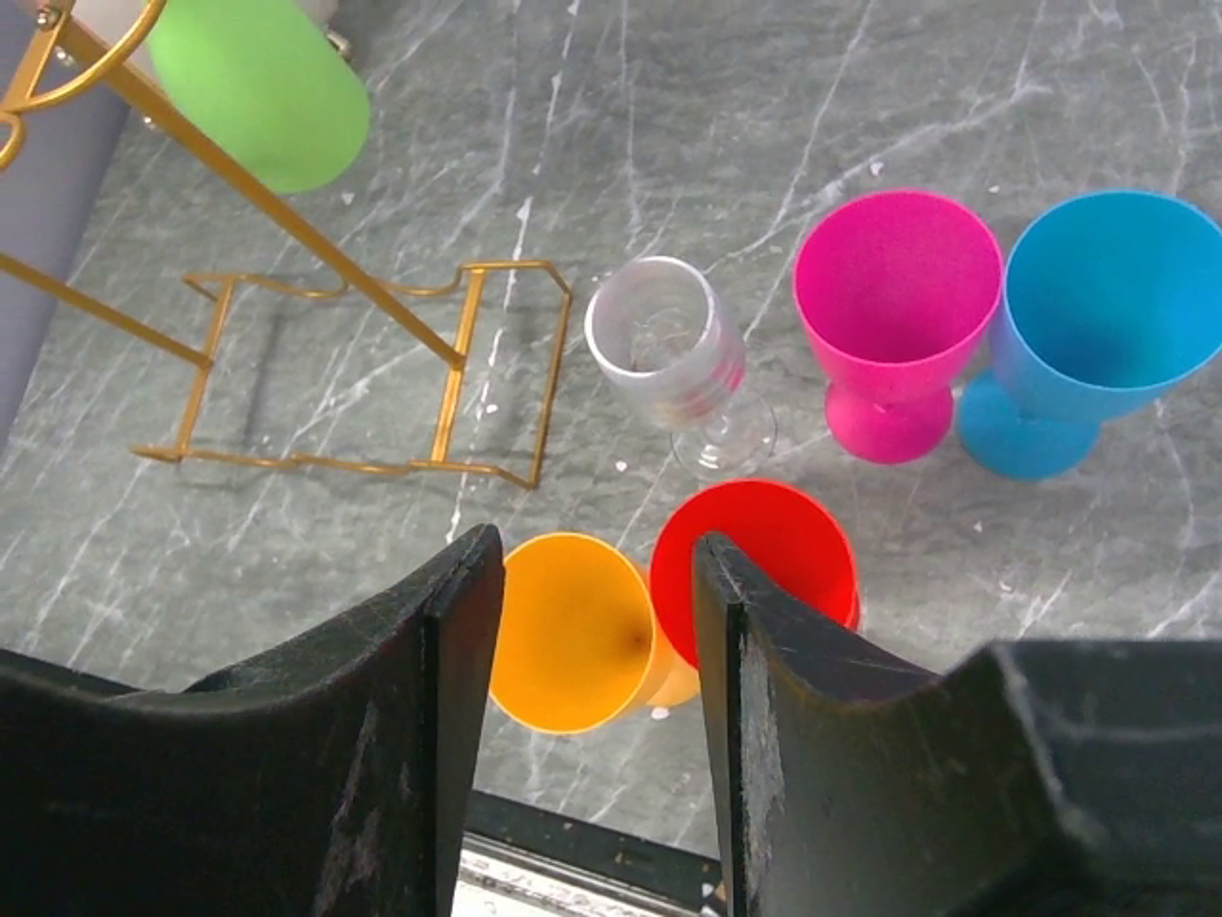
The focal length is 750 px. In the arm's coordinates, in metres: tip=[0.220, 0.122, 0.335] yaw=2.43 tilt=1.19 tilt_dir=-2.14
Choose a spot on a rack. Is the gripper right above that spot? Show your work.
Rack: pixel (325, 249)
Spot straight below the gripper: (796, 629)
Offset right in the picture: about -0.203 m
Offset up in the picture: about 0.179 m
Picture right, in the arm's axes = (cos(yaw), sin(yaw)) = (cos(2.43), sin(2.43)) = (-0.757, 0.653)
Picture up, in the arm's axes = (-sin(yaw), cos(yaw)) = (-0.653, -0.757)
Move = offset right * picture right + offset up * picture up = -0.203 * (-0.757, 0.653) + 0.179 * (-0.653, -0.757) = (0.037, -0.268) m
Target = tip + move = (0.220, 0.122) + (0.037, -0.268) = (0.257, -0.146) m
Length of the move = sqrt(0.037^2 + (-0.268)^2) = 0.271 m
Lined up (within 0.02 m)? 0.271 >= 0.02, so no
